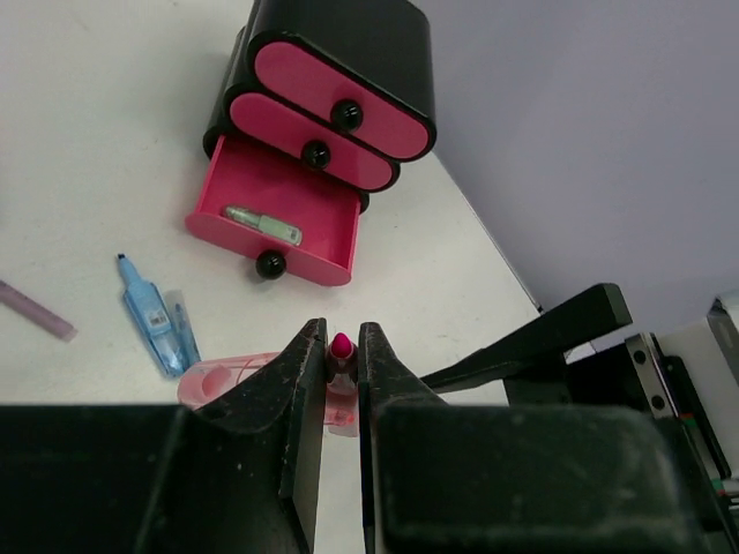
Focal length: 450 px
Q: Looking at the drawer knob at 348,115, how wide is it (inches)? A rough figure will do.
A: A grasp on the drawer knob at 348,115 requires a jaw opening of about 1 in.
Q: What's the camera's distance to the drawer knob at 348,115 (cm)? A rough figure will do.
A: Relative to the camera, the drawer knob at 348,115 sits at a depth of 40 cm.
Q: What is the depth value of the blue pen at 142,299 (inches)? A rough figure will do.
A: From the viewpoint of this photo, the blue pen at 142,299 is 15 in away.
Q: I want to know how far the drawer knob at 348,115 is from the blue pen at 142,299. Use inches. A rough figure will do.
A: The Euclidean distance from the drawer knob at 348,115 to the blue pen at 142,299 measures 9 in.
